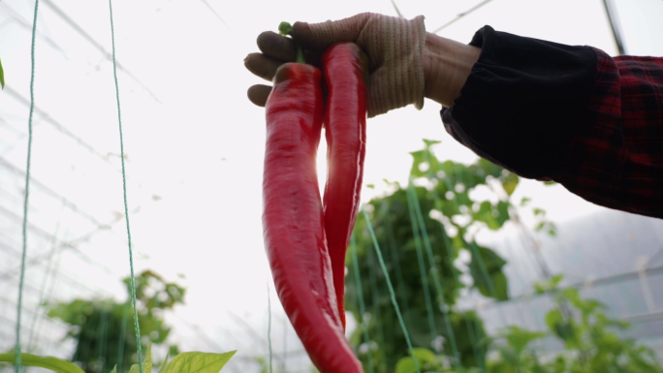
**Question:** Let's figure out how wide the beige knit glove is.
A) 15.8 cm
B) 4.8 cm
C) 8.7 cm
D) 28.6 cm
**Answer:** C) 8.7 cm

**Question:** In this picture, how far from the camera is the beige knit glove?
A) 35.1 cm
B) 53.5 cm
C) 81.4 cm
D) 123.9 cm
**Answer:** B) 53.5 cm

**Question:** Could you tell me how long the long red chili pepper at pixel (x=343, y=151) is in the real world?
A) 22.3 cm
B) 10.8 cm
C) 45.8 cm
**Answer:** A) 22.3 cm

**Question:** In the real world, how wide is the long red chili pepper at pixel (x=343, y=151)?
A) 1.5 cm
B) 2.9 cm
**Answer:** B) 2.9 cm

